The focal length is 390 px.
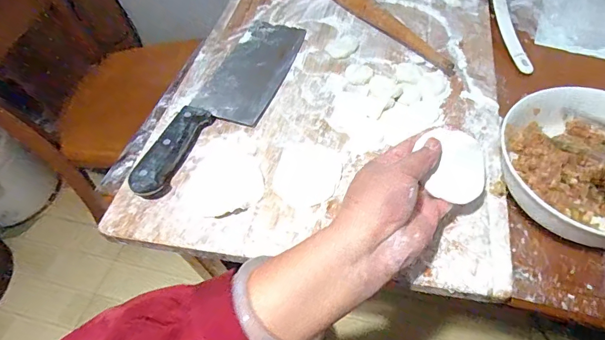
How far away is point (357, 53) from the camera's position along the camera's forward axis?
1.684 ft

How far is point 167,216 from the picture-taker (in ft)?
1.325

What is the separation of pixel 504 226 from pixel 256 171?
25.4cm

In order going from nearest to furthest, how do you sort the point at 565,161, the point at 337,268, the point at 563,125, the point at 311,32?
the point at 337,268 < the point at 565,161 < the point at 563,125 < the point at 311,32

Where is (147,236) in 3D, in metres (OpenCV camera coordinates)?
(-0.147, 0.064, 0.392)

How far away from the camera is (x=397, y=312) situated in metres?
1.096

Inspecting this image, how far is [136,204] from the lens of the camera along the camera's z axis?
41.6cm

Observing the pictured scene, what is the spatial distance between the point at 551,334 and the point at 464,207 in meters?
0.880

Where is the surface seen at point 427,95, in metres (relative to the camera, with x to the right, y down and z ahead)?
(0.149, -0.088, 0.446)

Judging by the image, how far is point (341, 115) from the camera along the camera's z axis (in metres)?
0.450

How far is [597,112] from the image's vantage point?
1.242ft

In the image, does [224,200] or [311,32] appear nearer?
[224,200]

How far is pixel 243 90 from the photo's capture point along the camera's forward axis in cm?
49.1

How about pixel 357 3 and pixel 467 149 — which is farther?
pixel 357 3

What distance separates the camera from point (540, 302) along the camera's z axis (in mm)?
340

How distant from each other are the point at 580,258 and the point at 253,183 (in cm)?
32.3

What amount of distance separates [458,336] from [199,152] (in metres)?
0.926

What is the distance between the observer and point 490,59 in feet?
1.596

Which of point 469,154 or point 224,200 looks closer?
point 469,154

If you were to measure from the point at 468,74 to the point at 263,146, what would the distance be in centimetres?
27.0

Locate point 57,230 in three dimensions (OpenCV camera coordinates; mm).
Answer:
(-770, 188, 1315)

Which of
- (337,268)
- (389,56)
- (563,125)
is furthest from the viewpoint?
(389,56)

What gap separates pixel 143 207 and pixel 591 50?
608mm
